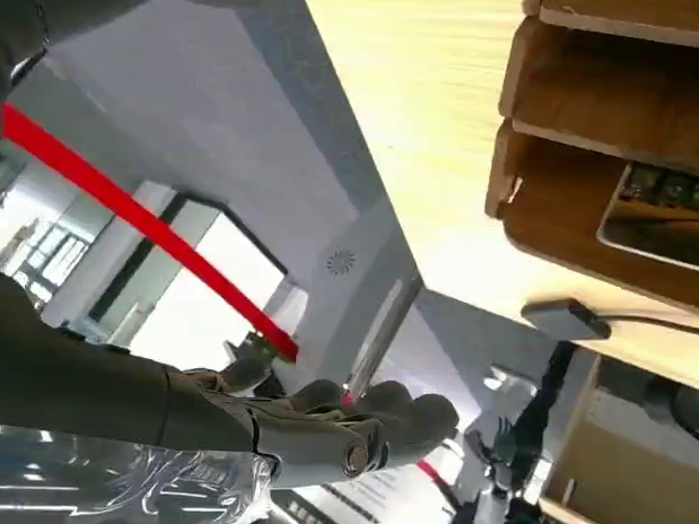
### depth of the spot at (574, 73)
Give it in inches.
5.4 inches.

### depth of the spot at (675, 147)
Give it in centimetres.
11.9 centimetres.

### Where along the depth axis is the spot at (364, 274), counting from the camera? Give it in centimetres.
148.5 centimetres.

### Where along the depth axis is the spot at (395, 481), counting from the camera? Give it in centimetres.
706.0 centimetres.

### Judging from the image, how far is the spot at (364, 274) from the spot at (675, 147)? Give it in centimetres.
136.8 centimetres.

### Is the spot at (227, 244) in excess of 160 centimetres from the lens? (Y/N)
Y.

